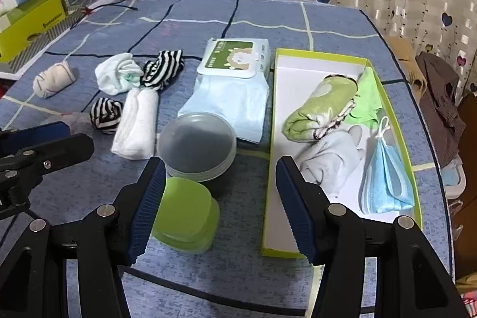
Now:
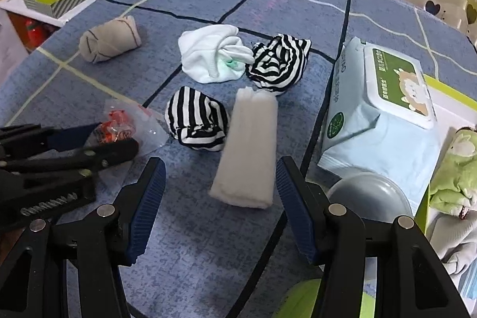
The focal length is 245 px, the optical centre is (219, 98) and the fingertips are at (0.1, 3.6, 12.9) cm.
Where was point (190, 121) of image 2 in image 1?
[100, 114]
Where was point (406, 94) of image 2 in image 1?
[230, 61]
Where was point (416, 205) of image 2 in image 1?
[257, 134]
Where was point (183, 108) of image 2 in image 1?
[97, 108]
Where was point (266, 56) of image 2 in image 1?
[152, 68]
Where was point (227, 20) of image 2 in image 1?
[132, 51]
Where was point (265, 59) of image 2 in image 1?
[151, 70]
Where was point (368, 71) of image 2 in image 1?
[205, 56]
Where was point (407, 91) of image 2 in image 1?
[232, 59]
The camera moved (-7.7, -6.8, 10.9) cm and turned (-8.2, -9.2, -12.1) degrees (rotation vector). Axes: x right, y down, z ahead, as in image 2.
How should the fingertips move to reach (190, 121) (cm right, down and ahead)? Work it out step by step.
Match in image 1: (100, 114)
Lens distortion: significant, but it mostly cancels in the depth
With the camera's turn undone = (100, 114) rotated by (8.2, 9.2, 12.1) degrees = (147, 59)
Parallax in y = 59 - 121 = -62 px
Pixels from centre = 59 - 98 = -39 px
Depth = (focal length × move down - pixels from centre × move ahead) / parallax = (245 × (-6.8) - (-39) × 10.9) / (-62) = (-1666 - (-425.1)) / (-62) = -1240.9 / (-62) = 20.0 cm
Right of the camera = (x - centre x) × depth / focal length = (190 - 219) × 20.0 / 245 = -2.4 cm
Down from the camera = (y - centre y) × depth / focal length = (121 - 98) × 20.0 / 245 = 1.9 cm
Offset = (right, down, depth) - fingertips = (-2.4, 1.9, 20.0) - (0.1, 3.6, 12.9) = (-2.5, -1.7, 7.1) cm
Between the fingers? no
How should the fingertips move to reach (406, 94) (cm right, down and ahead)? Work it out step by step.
Match in image 1: (230, 61)
Lens distortion: too large to triangulate
Depth by eye ≈ 14.9 cm
Right of the camera ≈ 14.5 cm
Down from the camera ≈ -0.3 cm
Offset = (right, down, depth) - fingertips = (14.5, -0.3, 14.9) - (0.1, 3.6, 12.9) = (14.4, -3.9, 2.0) cm
Between the fingers? no
